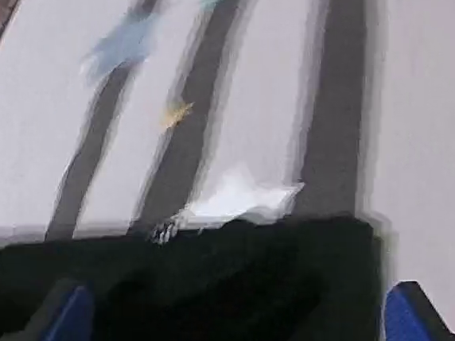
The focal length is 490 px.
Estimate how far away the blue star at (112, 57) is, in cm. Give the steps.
Actual span ≈ 8.2 cm
Edges: (89, 78), (155, 20)
Span in pixels = √((155 − 89)² + (78 − 20)²) = 88 px
Depth = focal length × actual span / span in pixels = 490 × 8.2 / 88 = 45.7 cm
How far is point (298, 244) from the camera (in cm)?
24.9
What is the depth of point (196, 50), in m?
0.38
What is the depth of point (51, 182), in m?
0.39
